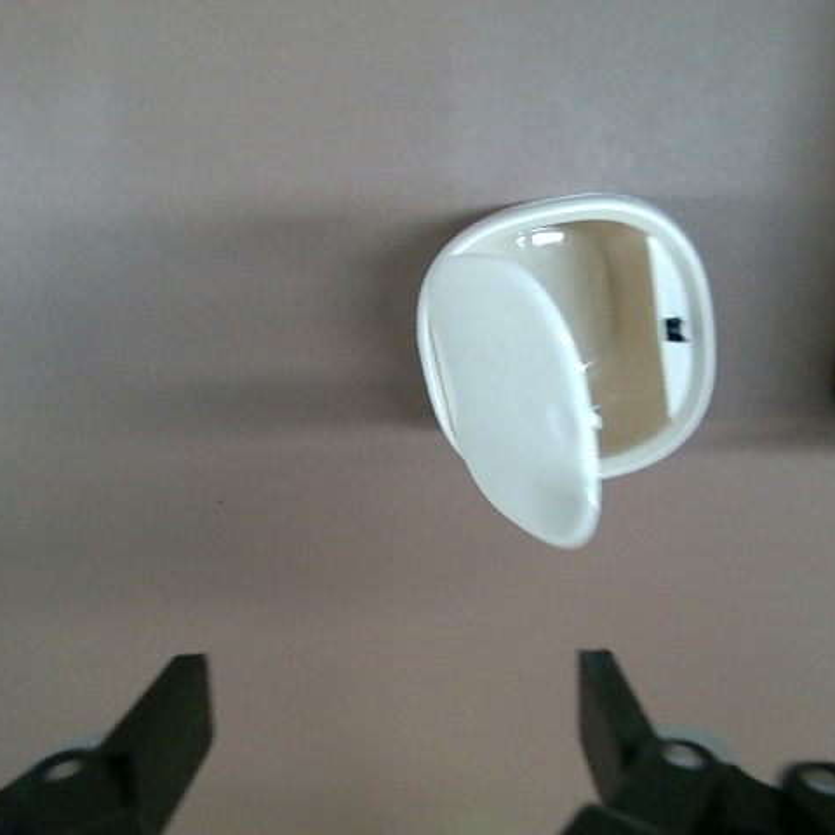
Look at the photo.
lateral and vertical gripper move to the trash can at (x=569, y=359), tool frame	right by 6.0 centimeters / up by 6.2 centimeters
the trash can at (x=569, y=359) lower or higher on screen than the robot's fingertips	higher
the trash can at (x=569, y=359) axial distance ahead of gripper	12.1 centimeters
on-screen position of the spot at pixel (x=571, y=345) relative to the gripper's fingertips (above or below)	above
